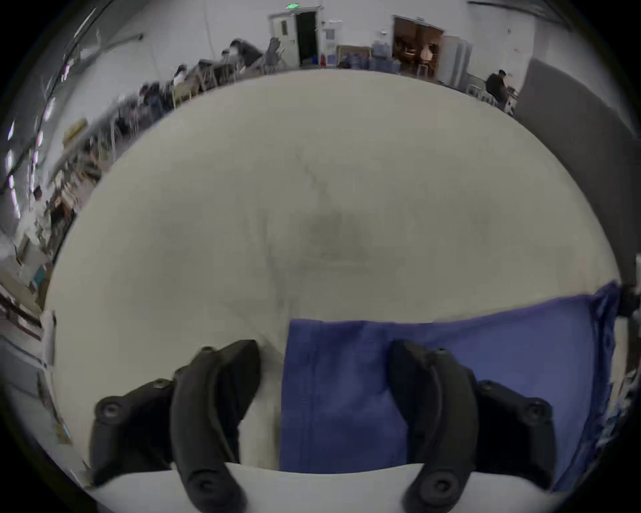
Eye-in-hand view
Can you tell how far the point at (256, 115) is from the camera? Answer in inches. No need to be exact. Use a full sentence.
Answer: The distance between the lens and the point at (256, 115) is 11 in.
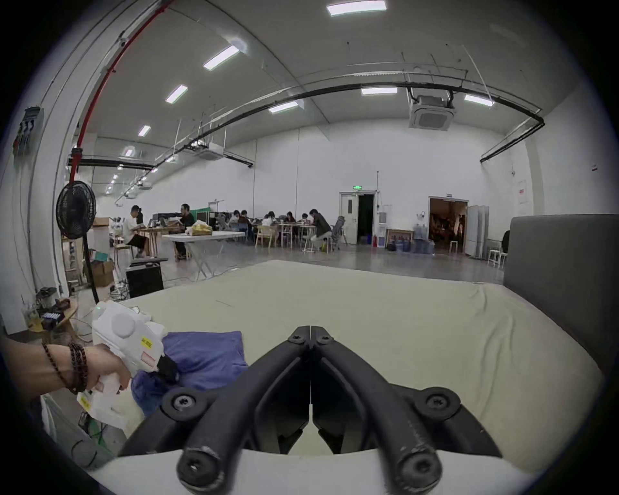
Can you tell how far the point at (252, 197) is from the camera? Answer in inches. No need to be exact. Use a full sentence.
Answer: The distance between the lens and the point at (252, 197) is 340 in.
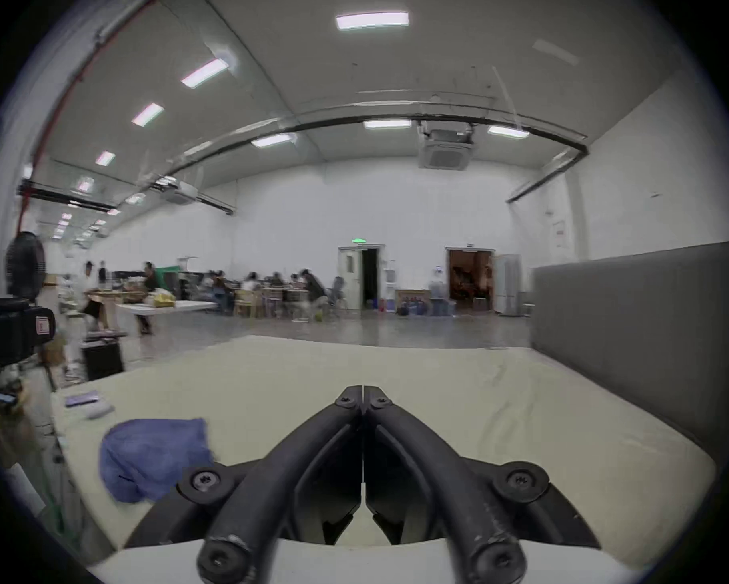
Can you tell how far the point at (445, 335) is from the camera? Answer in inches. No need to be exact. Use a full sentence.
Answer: The distance between the lens and the point at (445, 335) is 160 in.
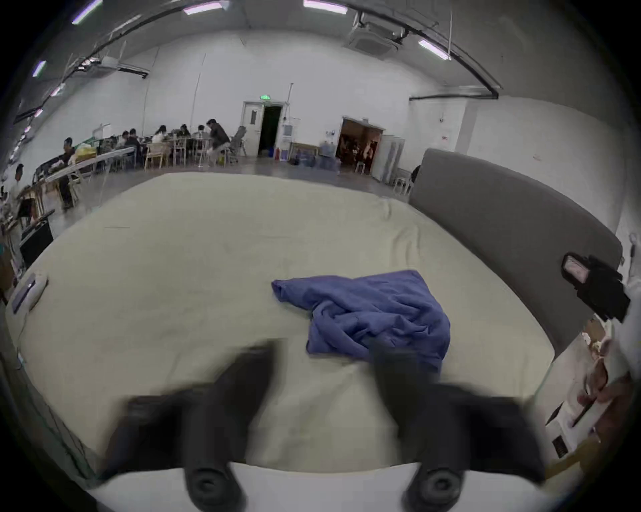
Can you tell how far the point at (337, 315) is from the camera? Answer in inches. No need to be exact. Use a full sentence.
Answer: The distance between the lens and the point at (337, 315) is 11 in.
